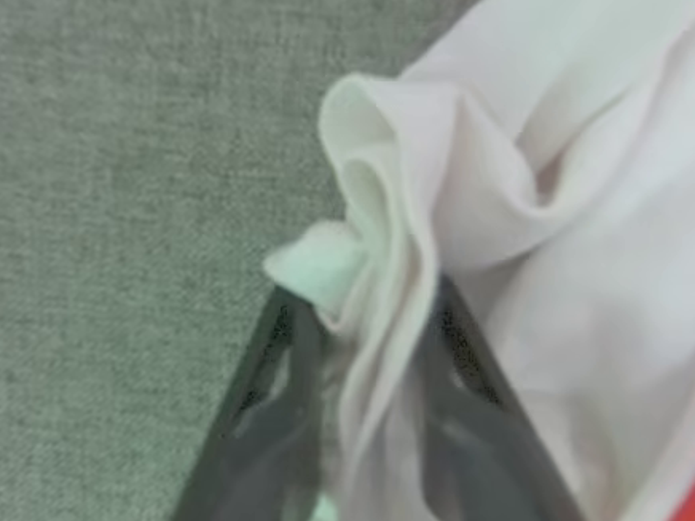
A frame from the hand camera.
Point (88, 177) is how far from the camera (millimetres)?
118 mm
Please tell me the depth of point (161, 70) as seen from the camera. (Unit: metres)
0.114 m
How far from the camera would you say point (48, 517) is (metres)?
0.134 m
